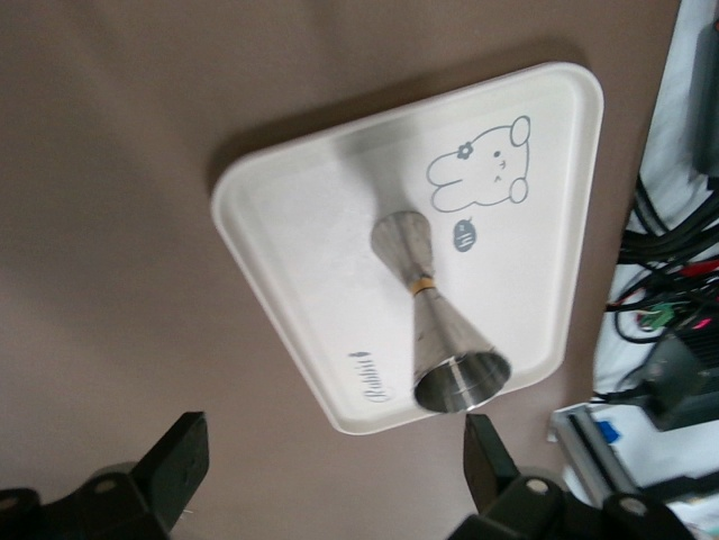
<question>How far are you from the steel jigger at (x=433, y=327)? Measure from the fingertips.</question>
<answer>Estimated at 7.3 cm.</answer>
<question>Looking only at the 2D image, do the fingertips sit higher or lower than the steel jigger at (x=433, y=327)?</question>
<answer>In the 2D image, the fingertips appear lower than the steel jigger at (x=433, y=327).</answer>
